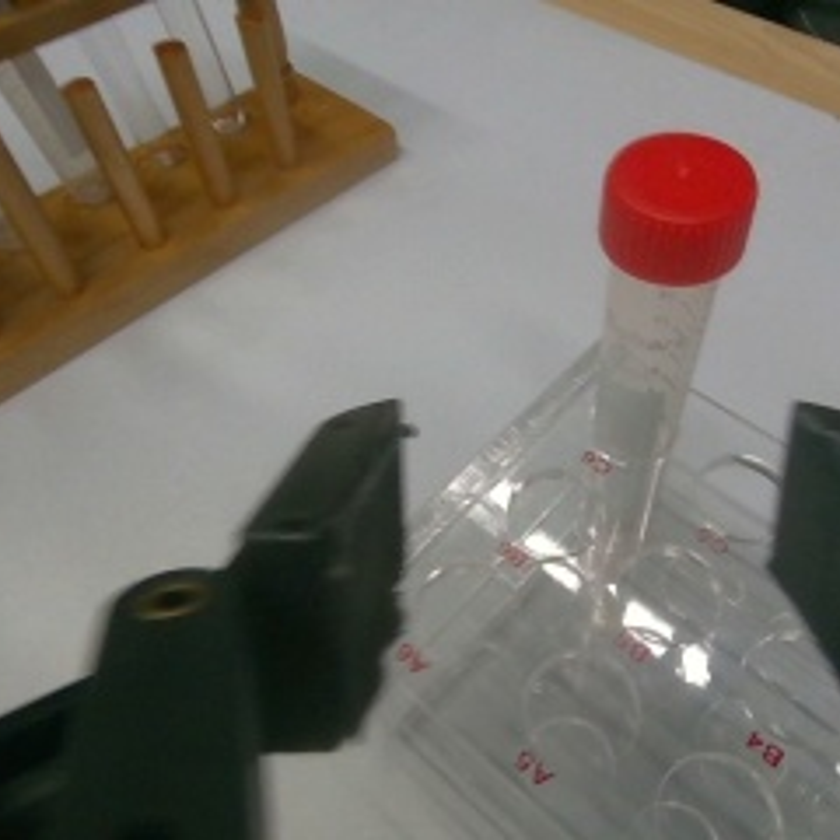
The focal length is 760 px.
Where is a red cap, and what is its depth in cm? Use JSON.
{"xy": [680, 180], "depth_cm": 10.1}
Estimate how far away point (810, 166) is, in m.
0.311
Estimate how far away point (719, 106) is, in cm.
33.6
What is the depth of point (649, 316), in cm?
11.2
